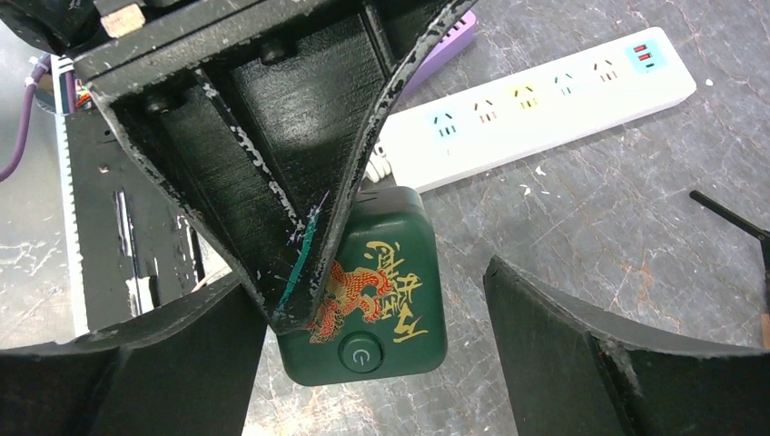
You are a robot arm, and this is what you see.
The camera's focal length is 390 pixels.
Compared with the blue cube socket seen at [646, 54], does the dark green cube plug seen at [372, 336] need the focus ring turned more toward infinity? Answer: no
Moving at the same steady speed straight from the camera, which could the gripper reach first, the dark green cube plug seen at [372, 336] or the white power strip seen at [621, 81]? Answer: the dark green cube plug
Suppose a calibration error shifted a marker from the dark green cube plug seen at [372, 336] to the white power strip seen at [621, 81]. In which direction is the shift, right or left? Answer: right
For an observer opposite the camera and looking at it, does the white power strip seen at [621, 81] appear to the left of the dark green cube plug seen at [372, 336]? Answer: yes
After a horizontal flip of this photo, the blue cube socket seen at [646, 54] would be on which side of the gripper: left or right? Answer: left
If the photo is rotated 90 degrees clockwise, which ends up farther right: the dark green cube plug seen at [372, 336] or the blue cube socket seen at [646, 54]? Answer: the blue cube socket
